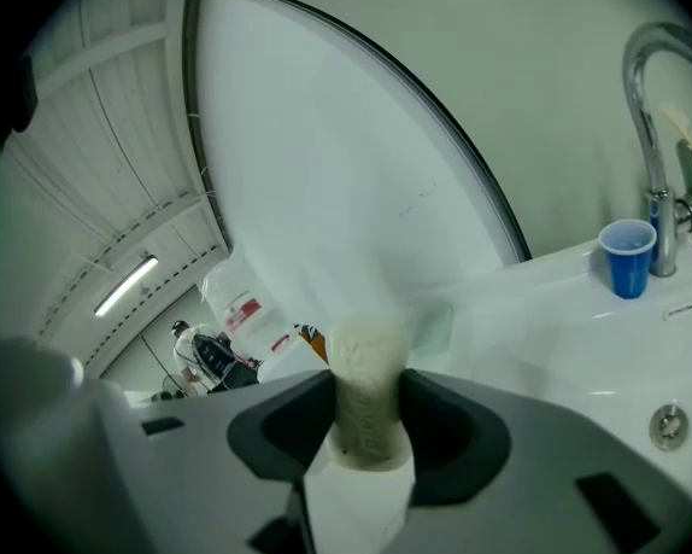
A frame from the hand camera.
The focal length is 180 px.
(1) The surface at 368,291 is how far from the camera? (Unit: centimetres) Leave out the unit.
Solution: 68.0
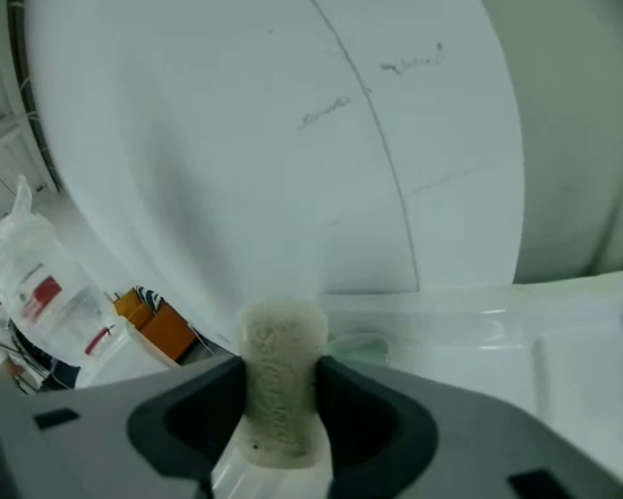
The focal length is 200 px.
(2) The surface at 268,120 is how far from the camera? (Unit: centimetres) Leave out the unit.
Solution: 15.8
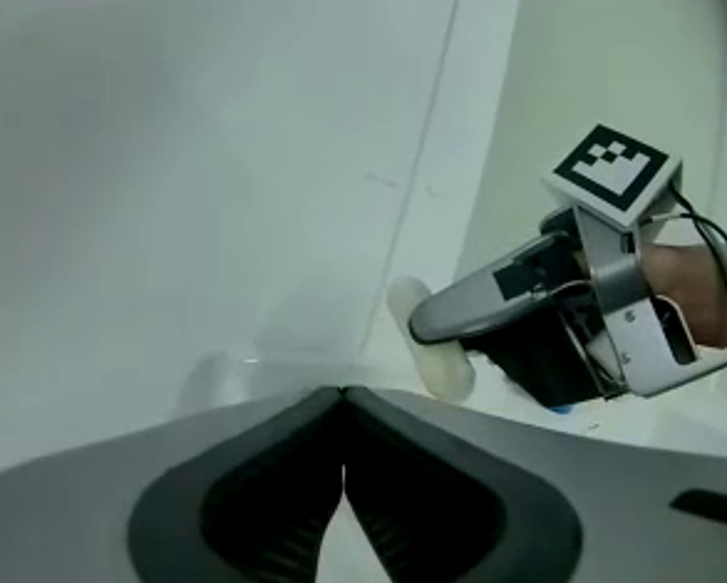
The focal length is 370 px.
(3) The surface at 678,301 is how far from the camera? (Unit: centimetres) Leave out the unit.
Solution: 17.3
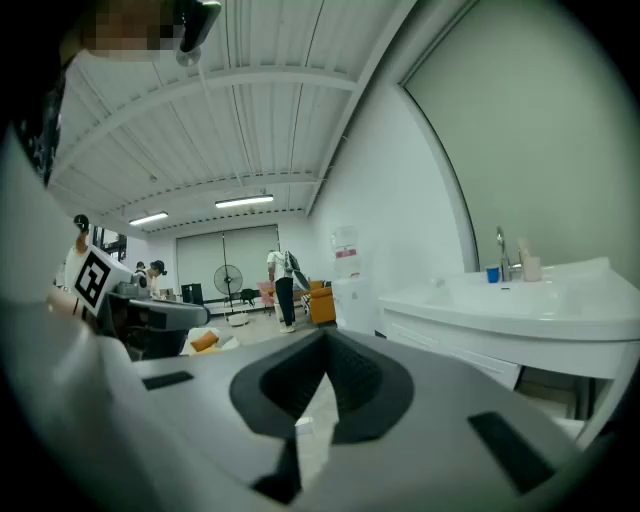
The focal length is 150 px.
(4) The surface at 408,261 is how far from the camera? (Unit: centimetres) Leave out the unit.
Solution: 115.7
